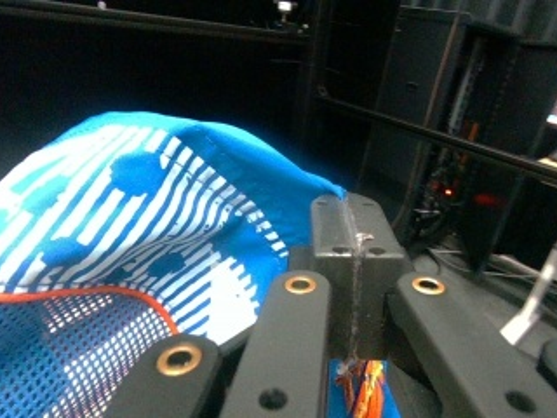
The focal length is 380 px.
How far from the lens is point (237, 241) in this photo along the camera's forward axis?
163 millimetres

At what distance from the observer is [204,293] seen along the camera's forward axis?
0.156 m

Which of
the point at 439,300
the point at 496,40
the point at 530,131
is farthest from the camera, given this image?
the point at 496,40

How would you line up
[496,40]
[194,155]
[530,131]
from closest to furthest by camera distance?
[194,155]
[530,131]
[496,40]

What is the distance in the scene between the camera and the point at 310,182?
158 mm

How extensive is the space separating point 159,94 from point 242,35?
0.343m

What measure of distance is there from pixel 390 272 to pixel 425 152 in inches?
59.65

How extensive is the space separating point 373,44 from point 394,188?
1.881ft

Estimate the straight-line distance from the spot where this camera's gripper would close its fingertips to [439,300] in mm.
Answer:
45

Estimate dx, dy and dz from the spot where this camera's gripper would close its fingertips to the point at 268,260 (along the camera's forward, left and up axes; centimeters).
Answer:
(5.5, 2.0, -1.4)

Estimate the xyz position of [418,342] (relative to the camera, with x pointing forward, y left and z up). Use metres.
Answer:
(0.065, -0.025, -0.023)

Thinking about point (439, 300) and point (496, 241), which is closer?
point (439, 300)

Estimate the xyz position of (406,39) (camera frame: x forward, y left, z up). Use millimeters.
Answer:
(1418, -493, 653)

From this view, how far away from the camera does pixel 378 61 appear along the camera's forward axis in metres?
1.434

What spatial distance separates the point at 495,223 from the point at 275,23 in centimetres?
122.4

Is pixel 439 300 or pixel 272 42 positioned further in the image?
pixel 272 42

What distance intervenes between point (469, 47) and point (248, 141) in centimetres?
196.8

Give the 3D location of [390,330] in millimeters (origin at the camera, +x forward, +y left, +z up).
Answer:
(82, -25, -27)

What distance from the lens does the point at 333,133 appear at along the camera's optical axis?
63.81 inches

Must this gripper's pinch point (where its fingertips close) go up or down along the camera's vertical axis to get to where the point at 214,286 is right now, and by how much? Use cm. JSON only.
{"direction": "down", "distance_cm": 2.3}

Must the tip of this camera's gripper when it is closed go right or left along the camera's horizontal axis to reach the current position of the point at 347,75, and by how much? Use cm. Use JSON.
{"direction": "right", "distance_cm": 26.9}

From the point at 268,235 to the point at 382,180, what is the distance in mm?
1471

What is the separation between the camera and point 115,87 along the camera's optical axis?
3.810ft

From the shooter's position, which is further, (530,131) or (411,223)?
(411,223)

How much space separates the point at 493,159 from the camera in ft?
3.344

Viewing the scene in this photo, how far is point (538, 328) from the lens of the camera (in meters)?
1.565

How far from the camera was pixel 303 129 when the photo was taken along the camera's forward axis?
1581 mm
